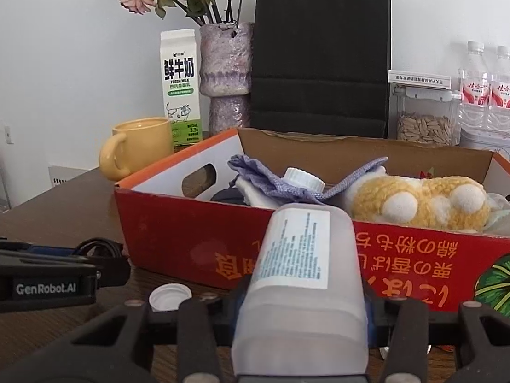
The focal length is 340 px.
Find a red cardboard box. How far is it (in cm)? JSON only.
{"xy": [181, 235], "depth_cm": 22.5}
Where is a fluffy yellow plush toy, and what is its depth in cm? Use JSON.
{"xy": [452, 202], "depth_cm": 21.3}
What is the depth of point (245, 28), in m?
0.589
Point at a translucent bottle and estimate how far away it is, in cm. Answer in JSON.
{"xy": [301, 322], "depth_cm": 8.3}
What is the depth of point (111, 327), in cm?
7.4
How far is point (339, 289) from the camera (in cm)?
9.5
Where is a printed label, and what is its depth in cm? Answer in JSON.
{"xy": [293, 254], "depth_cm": 10.8}
